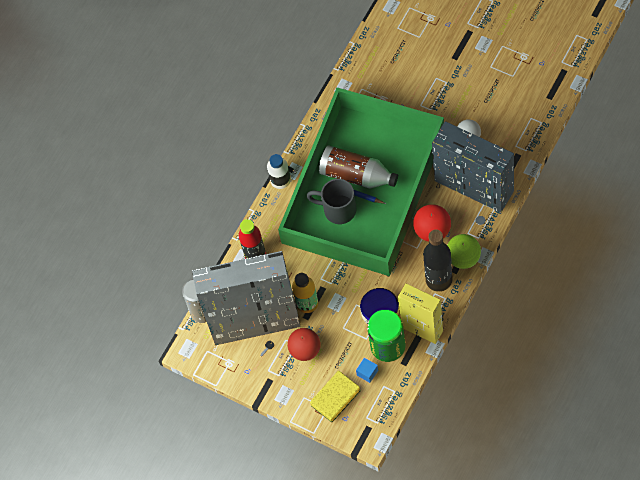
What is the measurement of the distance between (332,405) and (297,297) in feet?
0.818

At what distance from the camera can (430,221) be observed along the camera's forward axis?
4283mm

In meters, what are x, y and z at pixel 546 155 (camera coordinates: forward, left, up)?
(4.412, -0.517, 0.193)

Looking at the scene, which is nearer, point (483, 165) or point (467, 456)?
point (483, 165)

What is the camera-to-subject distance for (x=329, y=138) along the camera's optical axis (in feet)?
14.681

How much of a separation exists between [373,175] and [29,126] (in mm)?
1567

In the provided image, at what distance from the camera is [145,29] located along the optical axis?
18.656ft

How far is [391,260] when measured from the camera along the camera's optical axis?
4285 mm

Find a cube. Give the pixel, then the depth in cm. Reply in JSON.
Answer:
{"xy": [367, 370], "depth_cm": 419.4}

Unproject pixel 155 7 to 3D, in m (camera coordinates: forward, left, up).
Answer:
(5.715, 0.486, 0.687)

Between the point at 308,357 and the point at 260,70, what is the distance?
5.179 feet

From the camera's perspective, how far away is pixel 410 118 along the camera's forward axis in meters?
4.435

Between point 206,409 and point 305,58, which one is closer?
point 206,409

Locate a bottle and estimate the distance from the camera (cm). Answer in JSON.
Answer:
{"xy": [278, 171], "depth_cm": 436.6}

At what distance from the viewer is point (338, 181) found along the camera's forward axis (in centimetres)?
434.1

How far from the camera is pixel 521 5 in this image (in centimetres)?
458.3

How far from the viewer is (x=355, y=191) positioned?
14.431ft

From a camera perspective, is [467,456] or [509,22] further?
[467,456]

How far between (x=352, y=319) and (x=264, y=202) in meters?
0.357
